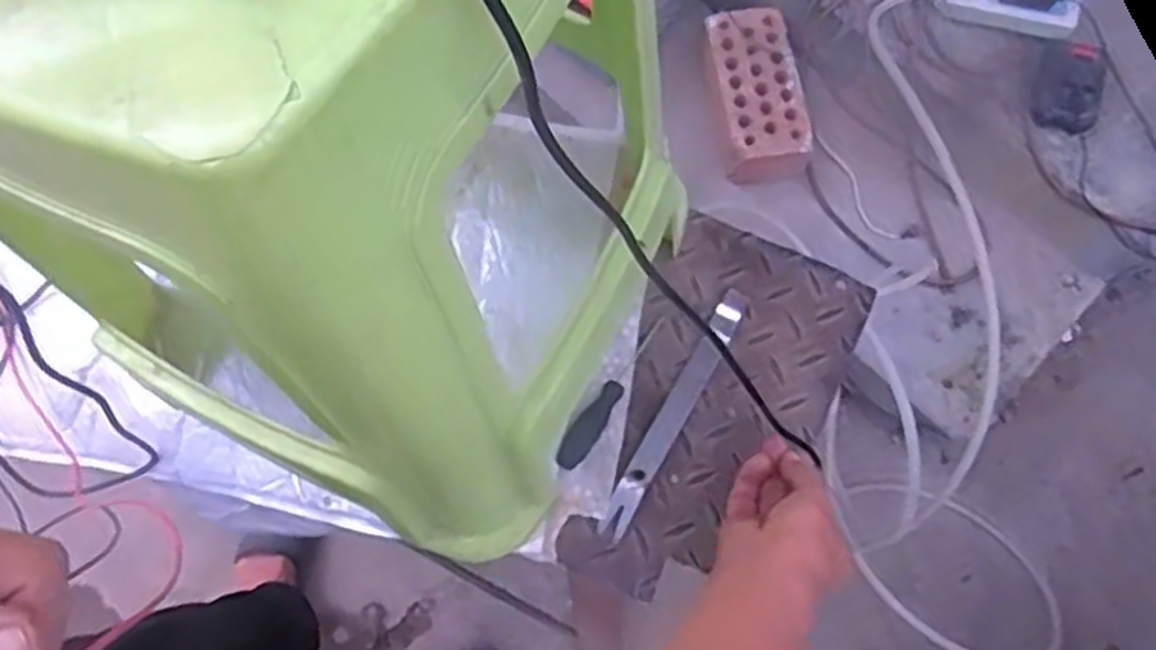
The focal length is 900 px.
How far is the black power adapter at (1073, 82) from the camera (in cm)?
114.5
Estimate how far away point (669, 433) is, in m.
0.704
